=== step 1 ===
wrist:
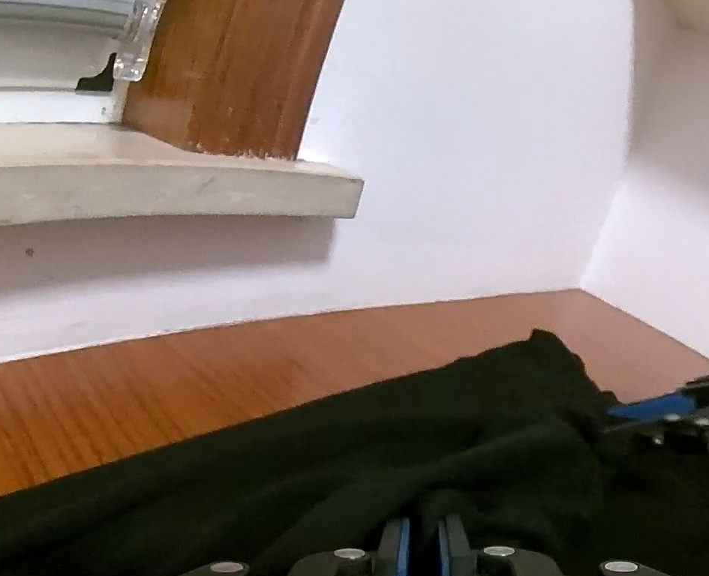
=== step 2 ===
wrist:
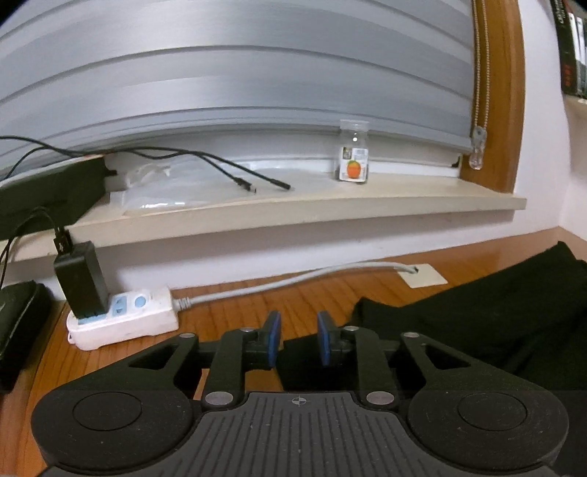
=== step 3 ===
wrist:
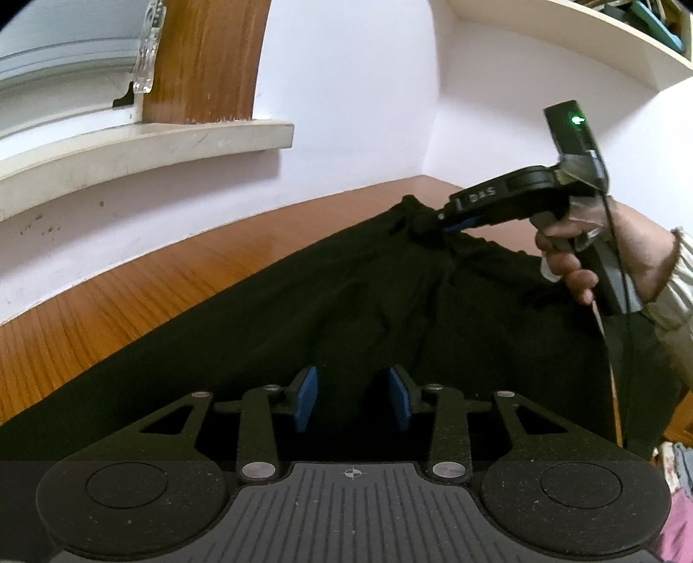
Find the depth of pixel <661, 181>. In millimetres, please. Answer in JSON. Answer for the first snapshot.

{"answer_mm": 721}

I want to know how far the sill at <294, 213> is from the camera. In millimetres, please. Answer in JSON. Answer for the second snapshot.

{"answer_mm": 281}

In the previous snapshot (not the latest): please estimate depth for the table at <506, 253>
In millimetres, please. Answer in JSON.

{"answer_mm": 453}

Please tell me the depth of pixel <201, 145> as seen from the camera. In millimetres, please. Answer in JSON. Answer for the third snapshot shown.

{"answer_mm": 219}

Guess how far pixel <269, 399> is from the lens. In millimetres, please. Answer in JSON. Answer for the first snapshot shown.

{"answer_mm": 299}

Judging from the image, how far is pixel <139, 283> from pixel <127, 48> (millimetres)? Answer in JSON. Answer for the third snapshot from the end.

{"answer_mm": 139}

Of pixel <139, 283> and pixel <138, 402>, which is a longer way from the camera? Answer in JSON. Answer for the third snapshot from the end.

{"answer": "pixel <139, 283>"}

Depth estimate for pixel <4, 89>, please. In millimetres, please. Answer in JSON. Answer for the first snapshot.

{"answer_mm": 285}

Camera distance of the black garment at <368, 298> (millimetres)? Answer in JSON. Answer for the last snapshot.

{"answer_mm": 232}

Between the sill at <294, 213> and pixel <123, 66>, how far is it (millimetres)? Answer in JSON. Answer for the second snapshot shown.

{"answer_mm": 285}

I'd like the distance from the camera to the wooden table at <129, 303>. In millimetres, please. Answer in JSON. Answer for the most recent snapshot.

{"answer_mm": 196}

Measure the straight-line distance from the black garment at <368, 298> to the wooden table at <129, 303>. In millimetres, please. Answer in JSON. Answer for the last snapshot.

{"answer_mm": 177}

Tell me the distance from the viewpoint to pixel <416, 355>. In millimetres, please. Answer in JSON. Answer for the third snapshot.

{"answer_mm": 198}

